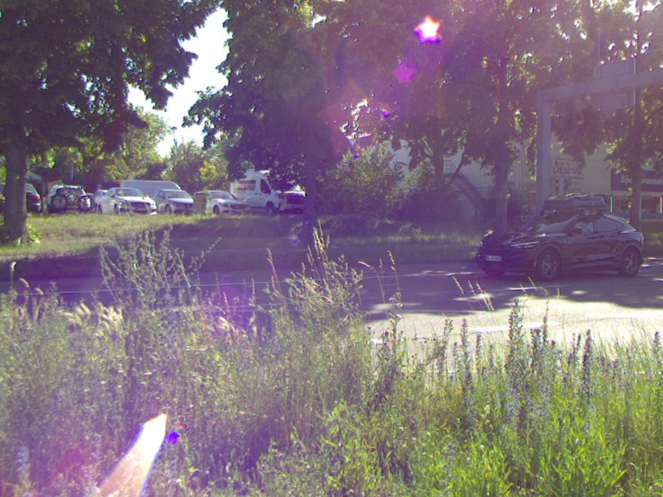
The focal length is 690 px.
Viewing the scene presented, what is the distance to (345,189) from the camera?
40.3 meters

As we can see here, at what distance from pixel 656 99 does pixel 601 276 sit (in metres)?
28.1

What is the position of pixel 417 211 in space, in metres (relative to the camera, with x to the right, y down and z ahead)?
(4.70, -1.95, 37.60)

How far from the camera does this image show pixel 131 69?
2078cm

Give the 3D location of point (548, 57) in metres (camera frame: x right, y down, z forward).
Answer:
(8.87, -7.47, 27.80)

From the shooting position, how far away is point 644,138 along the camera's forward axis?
1310 inches

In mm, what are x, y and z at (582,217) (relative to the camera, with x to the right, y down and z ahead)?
(6302, -762, 17389)

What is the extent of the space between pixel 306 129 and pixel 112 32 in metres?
8.04

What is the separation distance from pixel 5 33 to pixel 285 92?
8381 millimetres

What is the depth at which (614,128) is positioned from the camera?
3623 cm

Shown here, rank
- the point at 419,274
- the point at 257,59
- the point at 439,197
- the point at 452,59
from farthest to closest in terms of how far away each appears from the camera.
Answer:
1. the point at 439,197
2. the point at 452,59
3. the point at 257,59
4. the point at 419,274

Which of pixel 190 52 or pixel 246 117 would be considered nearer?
pixel 190 52

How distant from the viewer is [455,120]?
107 feet

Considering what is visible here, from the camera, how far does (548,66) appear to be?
27.4m

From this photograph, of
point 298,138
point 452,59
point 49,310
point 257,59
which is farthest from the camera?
point 452,59

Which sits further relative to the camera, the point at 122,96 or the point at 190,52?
the point at 122,96

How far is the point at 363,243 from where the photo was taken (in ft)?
75.2

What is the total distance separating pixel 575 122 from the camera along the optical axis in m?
31.3

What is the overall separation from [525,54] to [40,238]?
783 inches

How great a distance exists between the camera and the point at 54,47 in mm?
19099

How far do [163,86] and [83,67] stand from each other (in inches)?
141

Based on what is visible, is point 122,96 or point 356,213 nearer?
point 122,96

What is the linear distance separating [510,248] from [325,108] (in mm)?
10885
